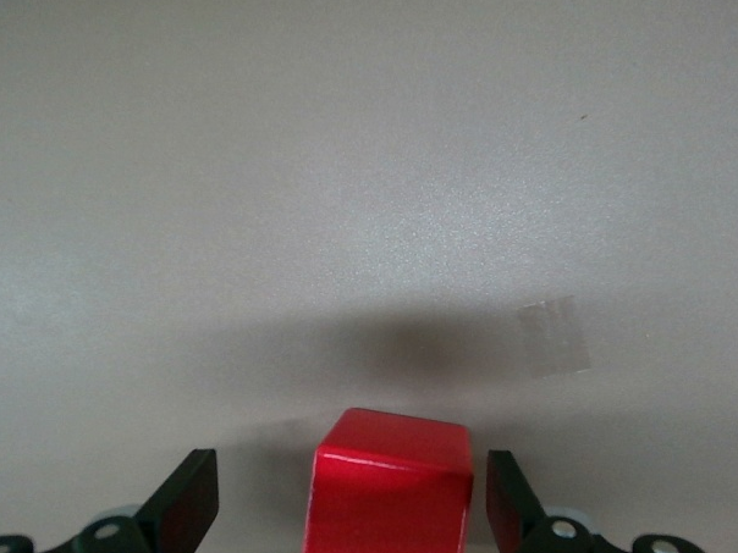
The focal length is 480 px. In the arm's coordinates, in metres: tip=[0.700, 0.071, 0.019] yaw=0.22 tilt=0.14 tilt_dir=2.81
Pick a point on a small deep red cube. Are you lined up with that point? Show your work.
Small deep red cube: at (390, 491)
Spot straight below the gripper: (352, 462)
Offset right in the image ≈ 0.015 m
Offset up in the image ≈ -0.002 m
Image right, in the arm's axes = (cos(yaw), sin(yaw)) = (cos(0.22), sin(0.22)) = (0.976, 0.218)
Image up, in the arm's axes = (-sin(yaw), cos(yaw)) = (-0.218, 0.976)
Move = offset right · image right + offset up · image up = 0.015 · (0.976, 0.218) + (-0.002) · (-0.218, 0.976) = (0.015, 0.001) m
New position = tip + move = (0.700, 0.071) + (0.015, 0.001) = (0.715, 0.072) m
Distance to move = √(0.015² + 0.001²) = 0.015 m
Lined up (within 0.02 m)? 0.015 < 0.02, so yes
